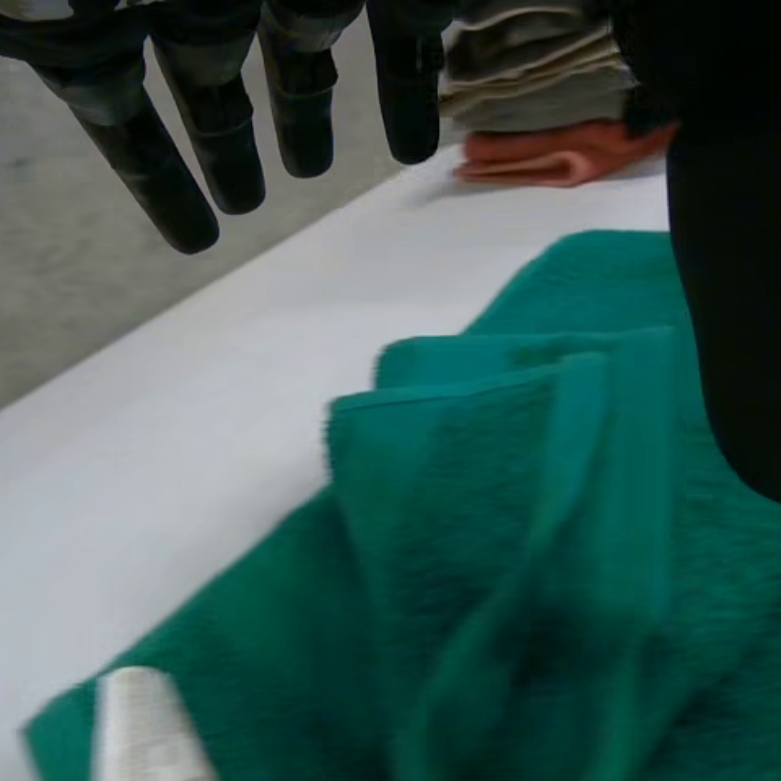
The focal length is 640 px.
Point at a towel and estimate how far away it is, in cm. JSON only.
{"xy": [583, 153], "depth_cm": 51.7}
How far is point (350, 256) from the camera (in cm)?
57.1
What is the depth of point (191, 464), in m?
0.36
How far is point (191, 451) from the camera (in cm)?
36.9
